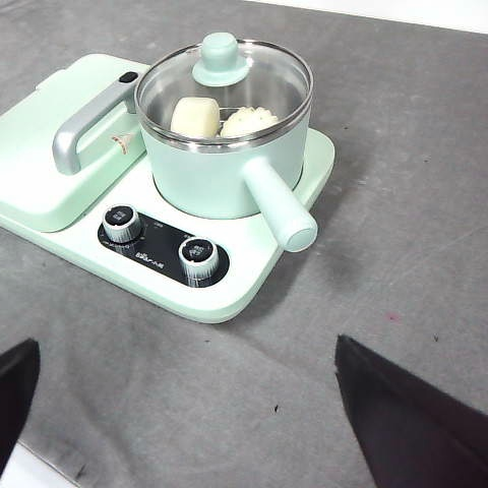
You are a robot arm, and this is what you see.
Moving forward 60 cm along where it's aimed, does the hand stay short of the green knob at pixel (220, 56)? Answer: No.
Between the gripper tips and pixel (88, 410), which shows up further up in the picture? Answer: The gripper tips.
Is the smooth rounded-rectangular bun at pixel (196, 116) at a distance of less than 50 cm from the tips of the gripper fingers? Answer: Yes.
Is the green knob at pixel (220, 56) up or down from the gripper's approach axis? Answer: Up.
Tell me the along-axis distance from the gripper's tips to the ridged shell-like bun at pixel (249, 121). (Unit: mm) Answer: Approximately 323 mm.
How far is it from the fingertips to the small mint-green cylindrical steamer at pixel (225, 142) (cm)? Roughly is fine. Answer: Approximately 26 cm.
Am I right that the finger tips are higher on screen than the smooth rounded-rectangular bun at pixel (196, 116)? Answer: No.
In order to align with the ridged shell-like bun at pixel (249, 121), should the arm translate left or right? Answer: Right.
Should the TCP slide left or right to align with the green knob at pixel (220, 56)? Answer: Right.
